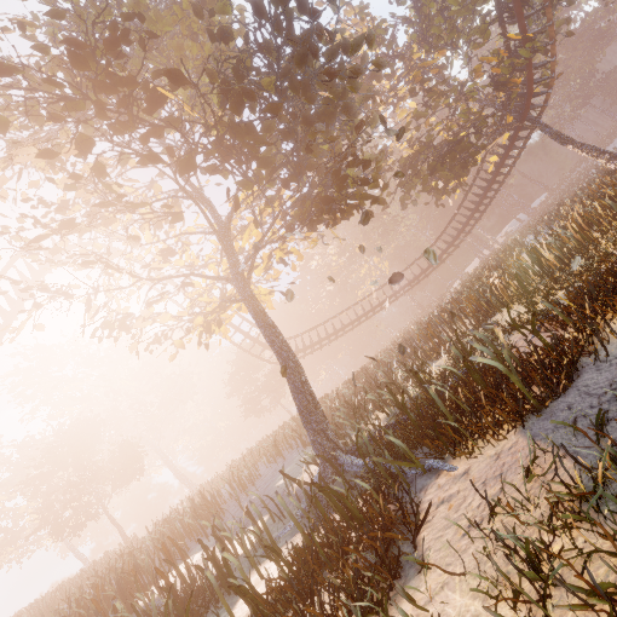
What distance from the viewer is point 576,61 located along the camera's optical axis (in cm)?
6079

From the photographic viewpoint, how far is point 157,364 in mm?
48411

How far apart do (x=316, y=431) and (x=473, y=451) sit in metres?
4.36

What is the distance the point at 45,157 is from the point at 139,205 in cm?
185

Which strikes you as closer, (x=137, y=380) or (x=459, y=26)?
(x=459, y=26)

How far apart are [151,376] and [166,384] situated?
9.75 feet

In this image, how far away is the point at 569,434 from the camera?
12.5ft

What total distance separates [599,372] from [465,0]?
78.1 ft

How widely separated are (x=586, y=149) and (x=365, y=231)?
32059mm

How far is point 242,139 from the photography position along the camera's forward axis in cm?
801

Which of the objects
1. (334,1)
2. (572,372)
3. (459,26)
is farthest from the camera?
(459,26)

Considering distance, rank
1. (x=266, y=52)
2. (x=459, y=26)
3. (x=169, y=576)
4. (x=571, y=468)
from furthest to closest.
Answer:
(x=459, y=26), (x=169, y=576), (x=266, y=52), (x=571, y=468)

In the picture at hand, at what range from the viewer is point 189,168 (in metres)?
8.07

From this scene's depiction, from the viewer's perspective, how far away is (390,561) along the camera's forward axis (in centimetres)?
379

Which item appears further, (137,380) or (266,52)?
(137,380)

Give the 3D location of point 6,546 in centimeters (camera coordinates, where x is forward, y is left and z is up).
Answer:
(3910, 2830, -2224)

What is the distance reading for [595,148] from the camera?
853 inches

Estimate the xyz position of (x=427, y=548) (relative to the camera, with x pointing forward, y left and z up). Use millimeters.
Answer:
(3972, -1213, -2408)

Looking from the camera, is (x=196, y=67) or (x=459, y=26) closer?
(x=196, y=67)

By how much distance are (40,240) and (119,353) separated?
41.8 m

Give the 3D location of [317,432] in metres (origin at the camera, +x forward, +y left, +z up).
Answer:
(8.75, -0.23, -2.73)

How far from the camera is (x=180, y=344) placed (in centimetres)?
1241

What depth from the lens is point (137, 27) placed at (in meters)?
10.0
